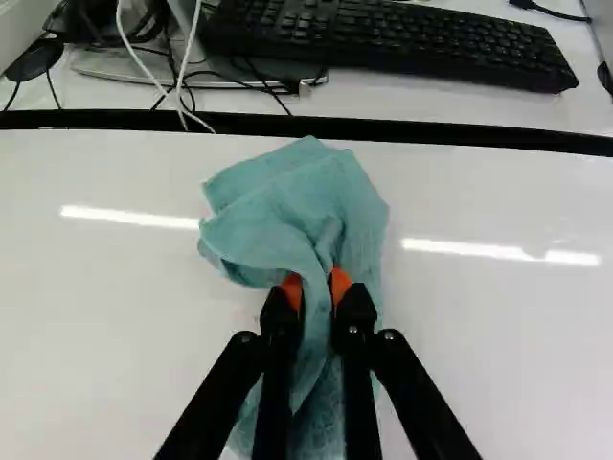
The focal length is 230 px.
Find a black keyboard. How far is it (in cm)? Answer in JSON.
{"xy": [371, 34], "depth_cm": 26.4}
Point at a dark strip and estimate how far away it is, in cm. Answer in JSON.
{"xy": [144, 120], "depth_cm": 27.4}
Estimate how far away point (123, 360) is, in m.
0.19
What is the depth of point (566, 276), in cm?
21.1
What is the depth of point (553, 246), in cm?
22.0
